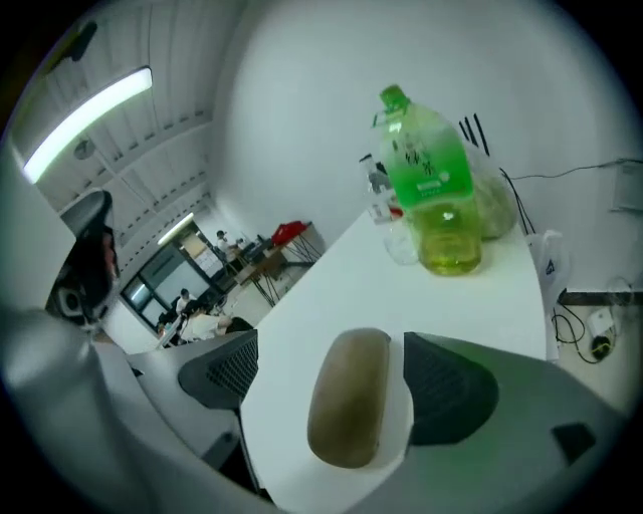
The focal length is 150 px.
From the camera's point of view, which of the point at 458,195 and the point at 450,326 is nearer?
the point at 458,195

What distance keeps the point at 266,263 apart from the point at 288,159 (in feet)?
3.361

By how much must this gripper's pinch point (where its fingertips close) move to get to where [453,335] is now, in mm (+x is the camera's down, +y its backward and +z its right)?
(49, -45, 179)

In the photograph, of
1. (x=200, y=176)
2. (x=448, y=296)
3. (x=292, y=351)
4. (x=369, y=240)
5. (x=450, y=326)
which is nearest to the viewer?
(x=450, y=326)

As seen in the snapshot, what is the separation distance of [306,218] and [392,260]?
147.1 centimetres

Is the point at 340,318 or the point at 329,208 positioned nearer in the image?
the point at 340,318

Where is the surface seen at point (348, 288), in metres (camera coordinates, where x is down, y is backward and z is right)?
(0.073, -0.368, 0.059)

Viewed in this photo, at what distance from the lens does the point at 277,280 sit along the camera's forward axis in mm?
3014

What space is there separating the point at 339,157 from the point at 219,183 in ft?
9.374

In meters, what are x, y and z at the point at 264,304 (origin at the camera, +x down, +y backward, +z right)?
(0.863, -2.701, -1.126)

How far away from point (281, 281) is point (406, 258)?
280.3 cm

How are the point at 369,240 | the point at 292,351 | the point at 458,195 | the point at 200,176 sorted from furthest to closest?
the point at 200,176 > the point at 369,240 > the point at 292,351 > the point at 458,195

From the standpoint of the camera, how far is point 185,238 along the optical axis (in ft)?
11.608

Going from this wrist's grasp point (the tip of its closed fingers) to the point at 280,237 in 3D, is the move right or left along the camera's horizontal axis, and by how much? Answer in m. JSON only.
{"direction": "left", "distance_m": 0.480}

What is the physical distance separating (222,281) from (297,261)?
10.334ft

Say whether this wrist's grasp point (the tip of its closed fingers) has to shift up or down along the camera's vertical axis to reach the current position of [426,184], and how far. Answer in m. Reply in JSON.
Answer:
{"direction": "up", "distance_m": 0.143}

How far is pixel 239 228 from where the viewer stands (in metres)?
3.642

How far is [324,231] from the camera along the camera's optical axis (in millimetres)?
1681

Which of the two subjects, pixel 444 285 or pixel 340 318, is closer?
pixel 444 285

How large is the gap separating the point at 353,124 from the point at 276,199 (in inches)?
51.21

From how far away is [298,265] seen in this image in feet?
9.887

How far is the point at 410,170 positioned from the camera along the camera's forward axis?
152 mm

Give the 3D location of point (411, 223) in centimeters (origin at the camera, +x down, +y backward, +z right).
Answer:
(-5.7, -21.8, 13.9)

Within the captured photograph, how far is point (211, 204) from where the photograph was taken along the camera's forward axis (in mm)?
3663

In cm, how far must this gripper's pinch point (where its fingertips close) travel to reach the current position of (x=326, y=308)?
25.4

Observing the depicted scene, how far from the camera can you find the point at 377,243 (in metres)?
0.455

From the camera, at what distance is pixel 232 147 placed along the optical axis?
152.1 cm
